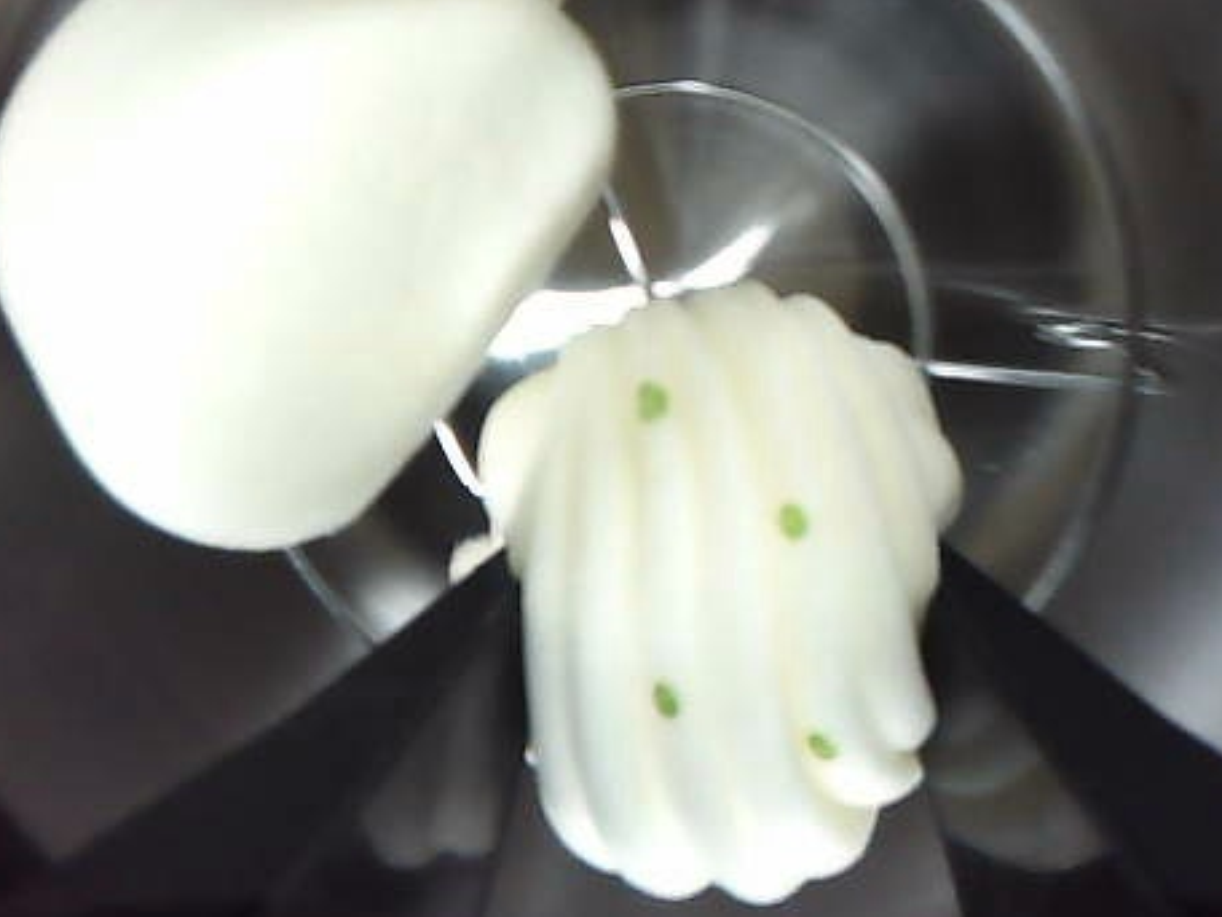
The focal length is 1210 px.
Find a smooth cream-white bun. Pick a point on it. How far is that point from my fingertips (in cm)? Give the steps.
Where the fingertips would meet: at (725, 576), depth ≈ 12.3 cm
Smooth cream-white bun: at (298, 154), depth ≈ 10.5 cm
Forward = object depth - fingertip depth = 10.5 - 12.3 = -1.8 cm
Right of the fingertips ≈ -3.7 cm
Down from the fingertips ≈ -4.1 cm
Total distance = sqrt(forward^2 + right^2 + down^2) = sqrt((-1.8)^2 + (-3.7)^2 + (-4.1)^2) = 5.8 cm
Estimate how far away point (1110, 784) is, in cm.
7.7
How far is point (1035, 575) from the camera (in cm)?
17.0
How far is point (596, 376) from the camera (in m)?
0.112
